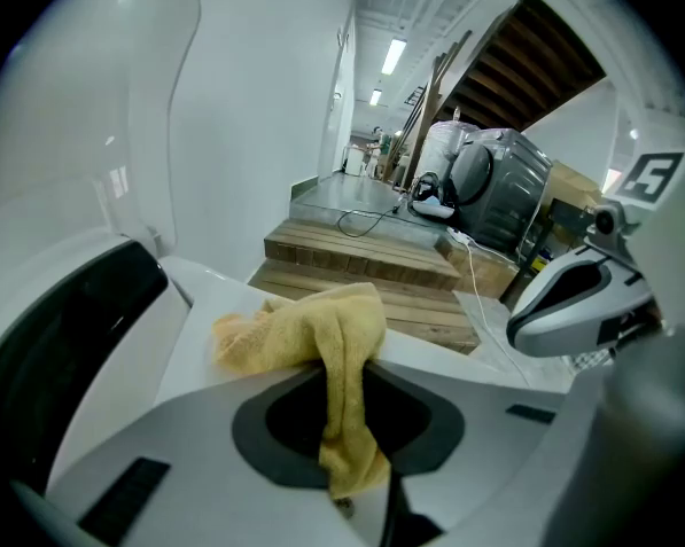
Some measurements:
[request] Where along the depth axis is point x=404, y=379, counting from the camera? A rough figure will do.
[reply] 71 millimeters
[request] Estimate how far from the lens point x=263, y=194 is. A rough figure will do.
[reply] 631 millimeters
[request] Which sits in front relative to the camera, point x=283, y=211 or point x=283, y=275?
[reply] point x=283, y=275
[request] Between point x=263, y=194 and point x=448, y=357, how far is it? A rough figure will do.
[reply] 761 millimeters
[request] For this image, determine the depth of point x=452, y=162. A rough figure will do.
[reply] 1409 millimeters
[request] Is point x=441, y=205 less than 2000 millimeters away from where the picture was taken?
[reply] yes
